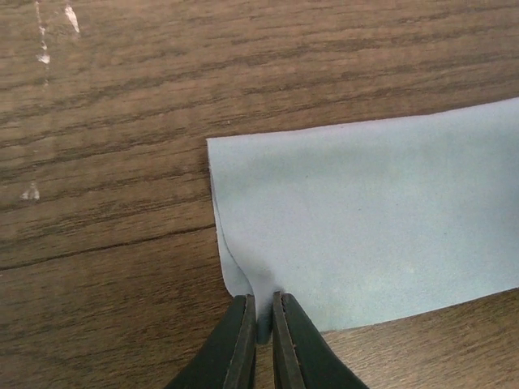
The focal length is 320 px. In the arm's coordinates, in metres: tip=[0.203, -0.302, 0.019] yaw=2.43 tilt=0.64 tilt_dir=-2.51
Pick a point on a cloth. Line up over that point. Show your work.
Cloth: at (379, 220)
Where the gripper would land: (259, 308)
Offset right in the picture: about 0.043 m
Offset up in the picture: about 0.029 m
Picture right, in the arm's axes = (cos(yaw), sin(yaw)) = (cos(2.43), sin(2.43)) = (-0.757, 0.653)
Picture up, in the arm's axes = (-sin(yaw), cos(yaw)) = (-0.653, -0.757)
Move = offset right * picture right + offset up * picture up = 0.043 * (-0.757, 0.653) + 0.029 * (-0.653, -0.757) = (-0.051, 0.006) m
New position = tip + move = (0.203, -0.302) + (-0.051, 0.006) = (0.152, -0.296) m
Length of the move = sqrt((-0.051)^2 + 0.006^2) = 0.051 m
Lined up to begin with (within 0.02 m)? 0.051 >= 0.02, so no
